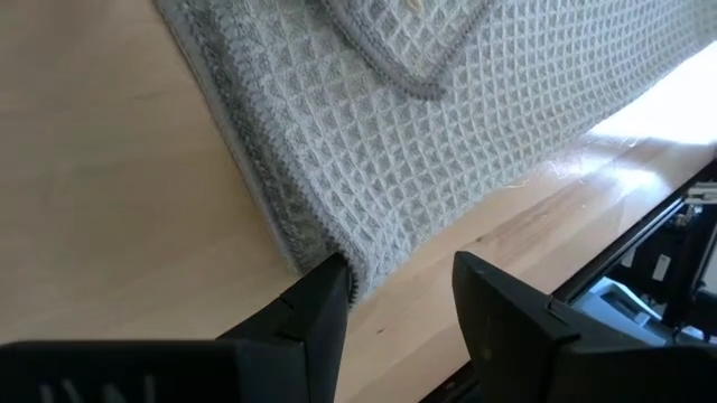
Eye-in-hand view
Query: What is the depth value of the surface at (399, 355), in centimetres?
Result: Depth: 18.2cm.
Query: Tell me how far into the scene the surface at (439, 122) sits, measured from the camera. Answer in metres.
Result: 0.134m or so.
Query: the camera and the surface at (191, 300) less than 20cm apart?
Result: yep
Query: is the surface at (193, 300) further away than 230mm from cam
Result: nope
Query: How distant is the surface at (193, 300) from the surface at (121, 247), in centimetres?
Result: About 2.6cm apart.
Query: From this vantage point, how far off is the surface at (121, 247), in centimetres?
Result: 9.0cm, roughly.
